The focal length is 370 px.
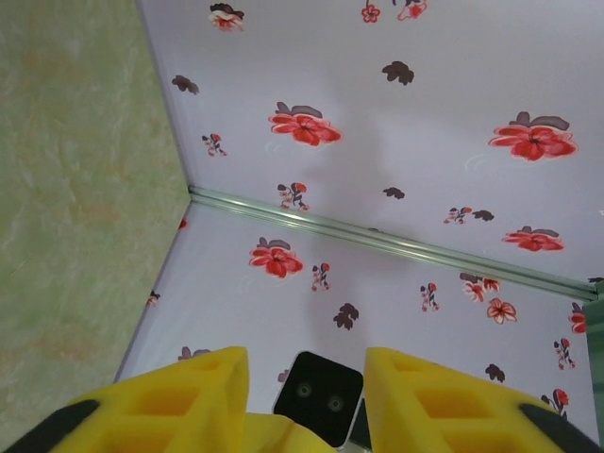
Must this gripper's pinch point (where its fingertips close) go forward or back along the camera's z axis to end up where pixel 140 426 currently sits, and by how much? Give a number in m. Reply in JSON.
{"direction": "back", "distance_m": 0.037}

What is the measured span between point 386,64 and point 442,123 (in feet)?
0.424

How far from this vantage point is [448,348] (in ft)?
2.558

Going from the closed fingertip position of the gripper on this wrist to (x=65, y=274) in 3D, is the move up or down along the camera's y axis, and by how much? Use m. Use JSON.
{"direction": "down", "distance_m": 0.025}

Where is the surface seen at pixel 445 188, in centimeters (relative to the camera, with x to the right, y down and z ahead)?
(26.0, -6.8, 66.8)

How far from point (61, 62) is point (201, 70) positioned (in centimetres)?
23.4

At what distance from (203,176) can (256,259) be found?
0.691 ft

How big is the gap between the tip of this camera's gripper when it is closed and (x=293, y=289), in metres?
0.709

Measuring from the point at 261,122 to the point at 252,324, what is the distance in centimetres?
39.8

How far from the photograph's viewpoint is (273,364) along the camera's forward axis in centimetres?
72.6

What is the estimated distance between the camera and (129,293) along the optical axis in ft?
1.999

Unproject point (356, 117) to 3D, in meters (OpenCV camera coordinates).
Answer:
(0.083, -0.166, 0.566)

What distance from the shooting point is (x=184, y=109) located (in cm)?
62.0

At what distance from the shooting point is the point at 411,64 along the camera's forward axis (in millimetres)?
469

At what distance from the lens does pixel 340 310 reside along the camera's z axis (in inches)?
31.02

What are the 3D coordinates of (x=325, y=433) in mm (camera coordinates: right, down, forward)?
(12, 105, 186)

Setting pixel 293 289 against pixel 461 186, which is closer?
pixel 461 186

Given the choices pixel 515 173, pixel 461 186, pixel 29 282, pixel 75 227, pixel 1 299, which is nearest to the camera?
pixel 1 299

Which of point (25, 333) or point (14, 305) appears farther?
point (25, 333)

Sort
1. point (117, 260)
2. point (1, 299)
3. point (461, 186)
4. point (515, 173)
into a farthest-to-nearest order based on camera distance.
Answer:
point (461, 186) > point (515, 173) > point (117, 260) > point (1, 299)

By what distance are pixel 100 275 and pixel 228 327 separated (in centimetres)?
30.9

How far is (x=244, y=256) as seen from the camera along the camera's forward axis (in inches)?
32.06

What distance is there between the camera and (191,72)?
0.548 m

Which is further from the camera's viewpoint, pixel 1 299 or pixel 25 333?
pixel 25 333

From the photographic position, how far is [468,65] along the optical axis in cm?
45.4

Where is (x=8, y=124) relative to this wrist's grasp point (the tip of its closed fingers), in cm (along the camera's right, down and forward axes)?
(-23.7, -11.2, 20.0)

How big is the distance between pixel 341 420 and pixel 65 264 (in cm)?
37.0
